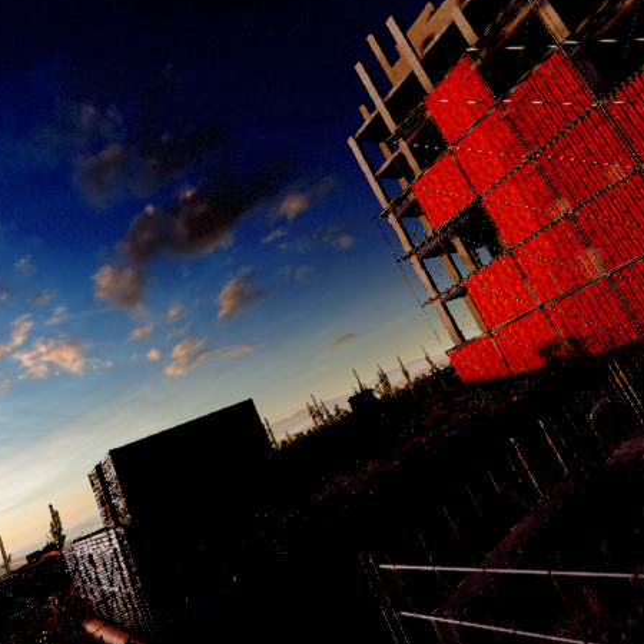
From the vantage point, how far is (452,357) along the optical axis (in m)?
34.1

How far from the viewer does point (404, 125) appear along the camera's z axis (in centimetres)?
3371

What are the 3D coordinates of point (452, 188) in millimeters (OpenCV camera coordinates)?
(8792, -9072, 31338)

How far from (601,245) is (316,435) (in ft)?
61.2

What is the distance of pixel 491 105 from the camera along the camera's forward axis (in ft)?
92.9

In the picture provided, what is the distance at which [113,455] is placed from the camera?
16356 mm

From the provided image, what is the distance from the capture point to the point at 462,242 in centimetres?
3405

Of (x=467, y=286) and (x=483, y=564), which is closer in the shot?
(x=483, y=564)

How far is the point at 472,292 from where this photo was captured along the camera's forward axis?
31.8 m

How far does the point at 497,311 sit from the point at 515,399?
9.06 meters

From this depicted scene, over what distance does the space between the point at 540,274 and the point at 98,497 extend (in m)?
26.8

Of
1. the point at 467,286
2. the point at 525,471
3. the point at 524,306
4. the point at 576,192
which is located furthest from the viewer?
the point at 467,286

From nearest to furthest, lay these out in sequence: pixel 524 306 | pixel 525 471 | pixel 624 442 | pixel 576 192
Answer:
pixel 624 442 < pixel 525 471 < pixel 576 192 < pixel 524 306

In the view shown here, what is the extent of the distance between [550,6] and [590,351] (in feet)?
65.6

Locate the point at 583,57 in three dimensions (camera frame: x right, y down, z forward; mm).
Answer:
(14534, -14767, 26045)

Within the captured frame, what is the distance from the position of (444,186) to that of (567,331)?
12351mm

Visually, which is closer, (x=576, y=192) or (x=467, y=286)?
(x=576, y=192)

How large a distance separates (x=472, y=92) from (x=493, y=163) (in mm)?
4667

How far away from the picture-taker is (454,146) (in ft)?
101

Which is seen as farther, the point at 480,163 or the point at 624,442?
the point at 480,163

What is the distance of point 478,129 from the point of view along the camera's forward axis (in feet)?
95.8

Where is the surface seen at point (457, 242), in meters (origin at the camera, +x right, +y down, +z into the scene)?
(9.88, -5.85, 34.10)

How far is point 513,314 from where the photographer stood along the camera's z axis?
98.6 ft
